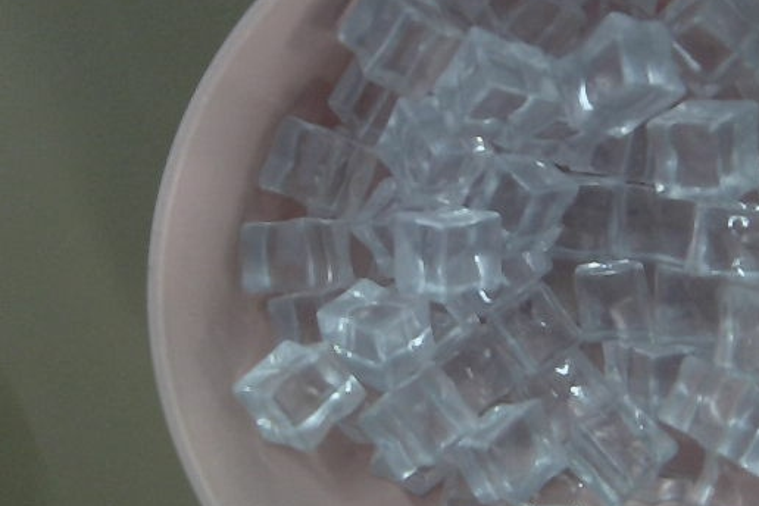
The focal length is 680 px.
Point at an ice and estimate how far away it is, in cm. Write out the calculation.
Location: (443, 250)
Endpoints: (393, 257), (501, 252)
Size in pixels = √((501 - 393)² + (257 - 252)²) = 108 px
Real size ≈ 2.9 cm
Depth = focal length · real size / size in pixels = 680 · 2.9 / 108 = 18.3 cm
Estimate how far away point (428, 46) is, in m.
0.164
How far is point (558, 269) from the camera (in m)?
0.201
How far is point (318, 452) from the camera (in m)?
0.193
